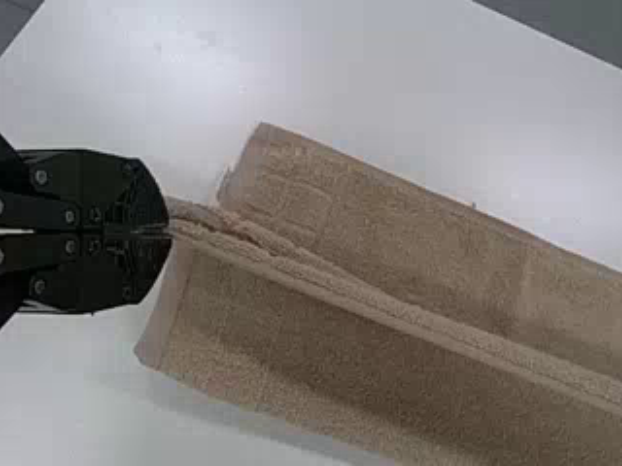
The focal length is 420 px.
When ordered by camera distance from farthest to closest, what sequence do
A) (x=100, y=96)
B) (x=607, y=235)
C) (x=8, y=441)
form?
(x=607, y=235) > (x=100, y=96) > (x=8, y=441)

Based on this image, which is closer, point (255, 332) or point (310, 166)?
point (255, 332)

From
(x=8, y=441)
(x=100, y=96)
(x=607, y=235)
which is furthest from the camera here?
(x=607, y=235)

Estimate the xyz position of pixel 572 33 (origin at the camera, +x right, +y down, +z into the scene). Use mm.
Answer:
(964, -736, 1537)

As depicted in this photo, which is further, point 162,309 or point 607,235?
point 607,235

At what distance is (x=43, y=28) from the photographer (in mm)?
297

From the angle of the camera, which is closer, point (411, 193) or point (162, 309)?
point (162, 309)

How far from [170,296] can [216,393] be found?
0.07 meters

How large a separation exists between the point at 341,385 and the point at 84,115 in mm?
249

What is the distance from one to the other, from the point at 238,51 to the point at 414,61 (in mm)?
144

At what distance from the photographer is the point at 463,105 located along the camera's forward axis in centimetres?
34.4

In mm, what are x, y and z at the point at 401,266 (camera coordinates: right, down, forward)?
(63, 24, 292)

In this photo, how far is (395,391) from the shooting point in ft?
0.88

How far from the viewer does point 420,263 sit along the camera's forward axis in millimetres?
296

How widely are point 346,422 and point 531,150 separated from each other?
258 millimetres

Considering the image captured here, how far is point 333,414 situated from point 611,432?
0.632 feet

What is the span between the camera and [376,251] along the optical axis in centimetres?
29.2

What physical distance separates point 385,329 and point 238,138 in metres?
0.17

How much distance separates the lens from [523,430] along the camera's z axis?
0.906ft

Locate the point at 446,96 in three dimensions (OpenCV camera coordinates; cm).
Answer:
(11.0, -11.2, 34.3)

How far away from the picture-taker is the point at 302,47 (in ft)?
1.09

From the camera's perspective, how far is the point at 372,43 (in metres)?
0.34

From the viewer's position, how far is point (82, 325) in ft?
0.82
